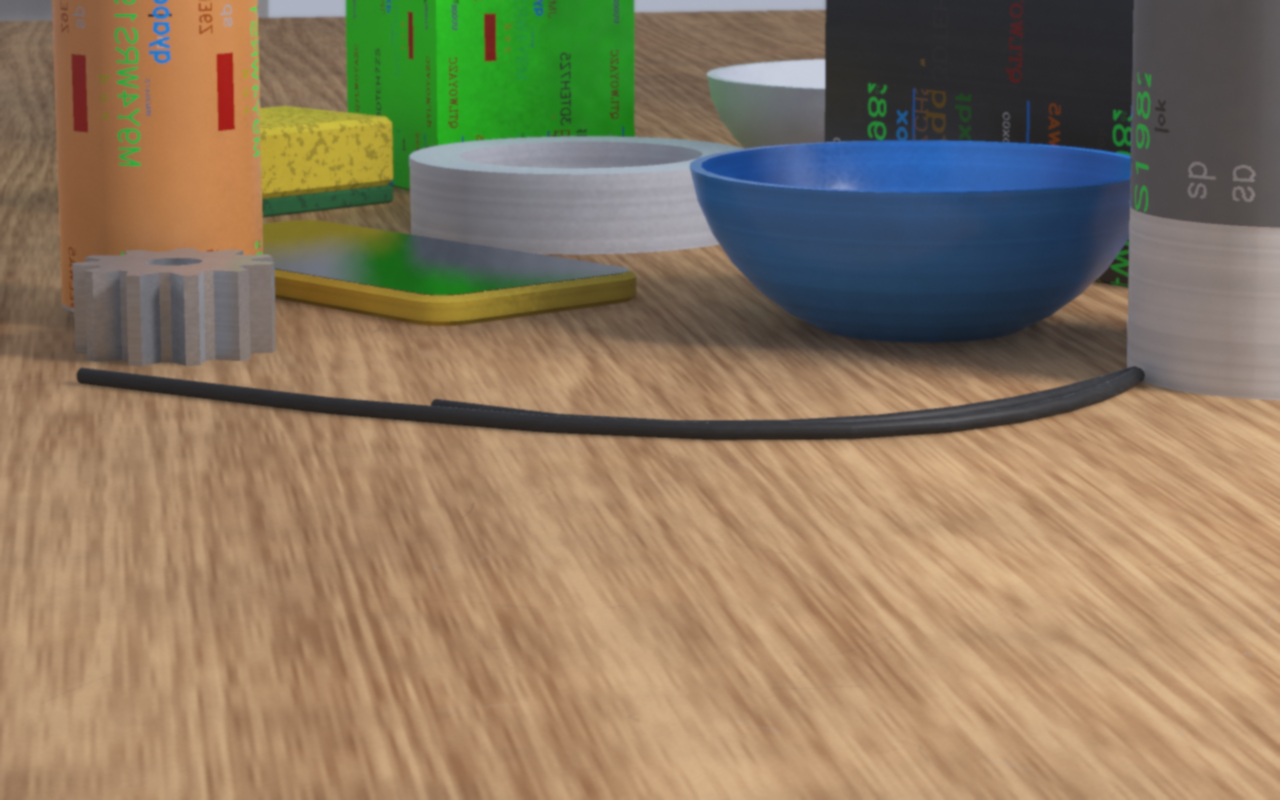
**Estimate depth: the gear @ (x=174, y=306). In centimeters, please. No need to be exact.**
Around 87 cm.

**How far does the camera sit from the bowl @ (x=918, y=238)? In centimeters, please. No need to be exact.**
Approximately 87 cm.

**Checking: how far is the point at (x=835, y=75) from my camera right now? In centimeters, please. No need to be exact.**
I'd say 108 cm.

